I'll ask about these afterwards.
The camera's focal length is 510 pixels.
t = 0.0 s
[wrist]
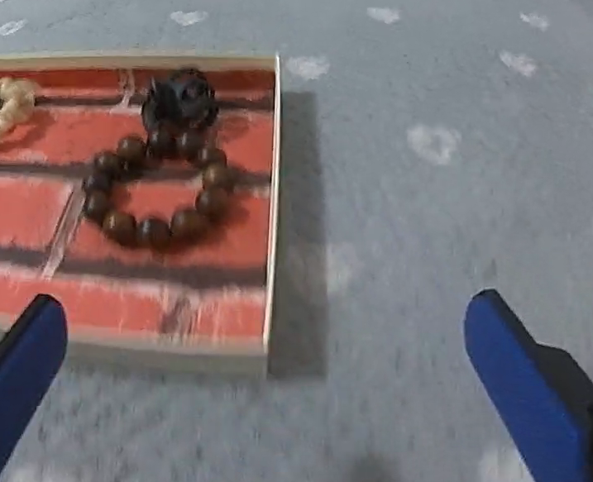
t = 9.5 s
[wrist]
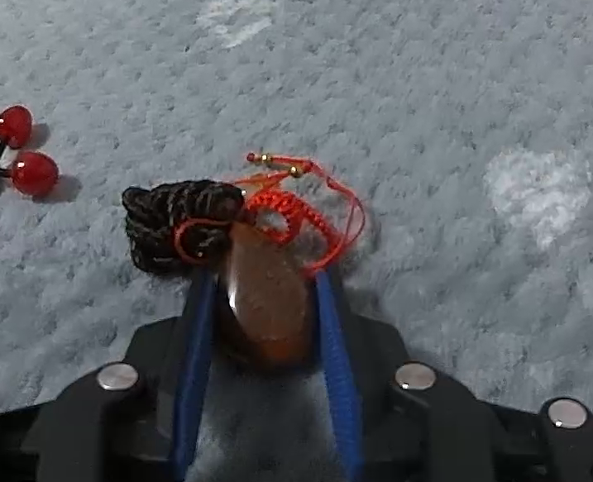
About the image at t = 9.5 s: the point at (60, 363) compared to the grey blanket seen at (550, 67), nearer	point at (60, 363)
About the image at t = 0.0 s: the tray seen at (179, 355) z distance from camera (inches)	8.1
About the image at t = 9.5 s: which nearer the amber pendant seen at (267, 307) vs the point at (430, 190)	amber pendant seen at (267, 307)
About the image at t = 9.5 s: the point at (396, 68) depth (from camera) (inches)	7.1
